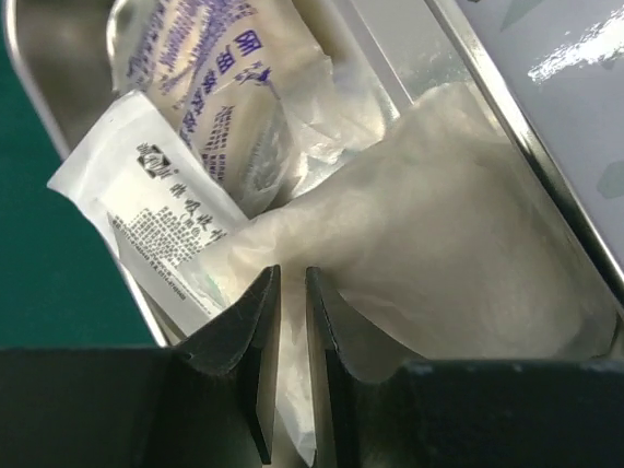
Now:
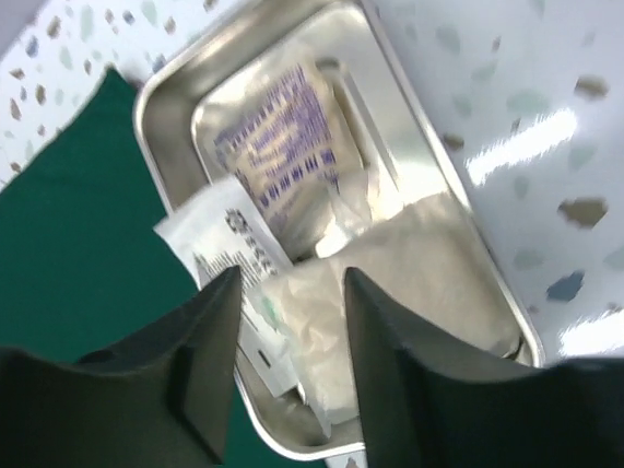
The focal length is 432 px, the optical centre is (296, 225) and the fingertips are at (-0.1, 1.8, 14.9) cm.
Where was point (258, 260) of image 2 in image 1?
[193, 217]
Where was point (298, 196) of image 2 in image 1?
[232, 117]
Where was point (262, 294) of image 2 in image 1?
[202, 269]
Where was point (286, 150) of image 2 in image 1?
[198, 54]
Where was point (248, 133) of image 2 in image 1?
[152, 45]
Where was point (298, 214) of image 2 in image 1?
[248, 146]
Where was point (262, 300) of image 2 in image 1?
[204, 276]
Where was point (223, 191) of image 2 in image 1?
[129, 119]
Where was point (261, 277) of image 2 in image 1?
[201, 241]
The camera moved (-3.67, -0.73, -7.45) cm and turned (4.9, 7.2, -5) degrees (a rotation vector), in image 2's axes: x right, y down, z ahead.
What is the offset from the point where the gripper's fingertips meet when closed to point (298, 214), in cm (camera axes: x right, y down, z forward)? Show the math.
In image 1: (248, 146)
Lens distortion: small
Without the rotation = (248, 146) rotated by (-4.9, -7.2, 5) degrees = (199, 176)
Parallax in x = 199 − 298 = -99 px
Pixels from centre = 199 − 296 = -97 px
Depth = (focal length × move right − pixels from centre × move ahead) ÷ parallax = (432 × (-3.67) − (-97) × (-7.45)) ÷ (-99) = (-1585.44 − 722.65) ÷ (-99) = -2308.09 ÷ (-99) = 23.3 cm
Right of the camera = (x − centre x) × depth ÷ focal length = (298 − 296) × 23.3 ÷ 432 = 0.1 cm
Down from the camera = (y − centre y) × depth ÷ focal length = (214 − 225) × 23.3 ÷ 432 = -0.6 cm
Offset = (right, down, depth) − fingertips = (0.1, -0.6, 23.3) − (-0.1, 1.8, 14.9) = (0.2, -2.4, 8.4) cm
If I closed now, would that point be between the fingertips? no
